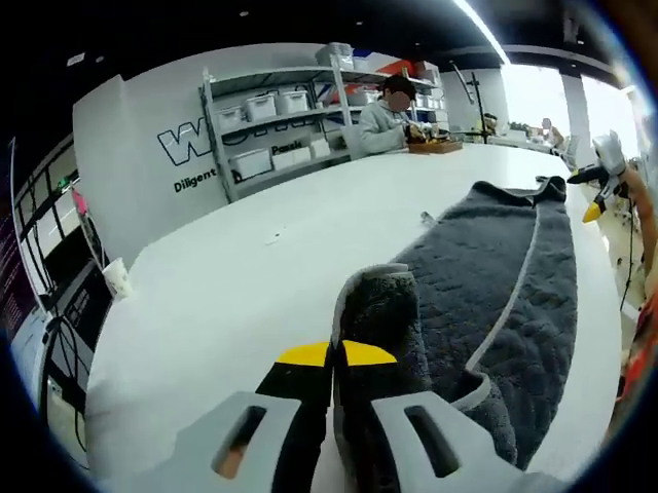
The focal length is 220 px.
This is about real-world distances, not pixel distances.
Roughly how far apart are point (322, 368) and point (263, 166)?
237.6cm

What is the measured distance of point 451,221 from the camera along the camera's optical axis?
13.08 inches

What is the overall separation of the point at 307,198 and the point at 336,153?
2.09 m

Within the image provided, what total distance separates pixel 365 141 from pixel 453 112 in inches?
171.64

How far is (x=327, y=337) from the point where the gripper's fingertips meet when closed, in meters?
0.08

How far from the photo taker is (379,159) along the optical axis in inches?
44.72

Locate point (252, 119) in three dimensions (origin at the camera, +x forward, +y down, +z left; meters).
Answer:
(1.738, -1.217, 0.775)

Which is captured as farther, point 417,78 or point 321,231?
point 417,78

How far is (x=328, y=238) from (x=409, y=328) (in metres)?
0.24

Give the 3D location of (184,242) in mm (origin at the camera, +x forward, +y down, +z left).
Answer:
(574, -10, 469)

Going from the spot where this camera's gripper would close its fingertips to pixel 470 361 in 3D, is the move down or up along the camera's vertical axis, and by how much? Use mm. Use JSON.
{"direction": "down", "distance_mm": 41}

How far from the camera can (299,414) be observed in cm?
5.3

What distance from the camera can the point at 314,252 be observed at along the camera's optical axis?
1.150 ft

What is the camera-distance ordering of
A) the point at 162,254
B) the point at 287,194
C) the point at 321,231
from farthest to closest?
the point at 287,194, the point at 162,254, the point at 321,231

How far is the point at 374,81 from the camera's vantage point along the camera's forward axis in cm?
284.1

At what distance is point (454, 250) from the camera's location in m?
0.26

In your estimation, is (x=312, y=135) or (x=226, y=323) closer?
(x=226, y=323)

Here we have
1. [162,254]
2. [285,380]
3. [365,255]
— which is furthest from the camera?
[162,254]

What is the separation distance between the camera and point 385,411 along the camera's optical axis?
0.167 feet

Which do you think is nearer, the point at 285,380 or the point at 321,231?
the point at 285,380

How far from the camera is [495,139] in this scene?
7.088ft

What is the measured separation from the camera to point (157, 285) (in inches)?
14.42

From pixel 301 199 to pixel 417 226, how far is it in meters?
0.40

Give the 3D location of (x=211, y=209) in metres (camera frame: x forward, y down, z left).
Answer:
(2.264, -0.437, 1.438)

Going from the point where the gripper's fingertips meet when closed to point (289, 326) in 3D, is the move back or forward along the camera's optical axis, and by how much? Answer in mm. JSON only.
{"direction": "forward", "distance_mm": 94}

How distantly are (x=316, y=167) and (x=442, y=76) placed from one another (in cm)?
428.8

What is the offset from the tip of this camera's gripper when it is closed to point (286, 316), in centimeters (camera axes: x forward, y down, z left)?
(10.8, 2.9, 5.0)
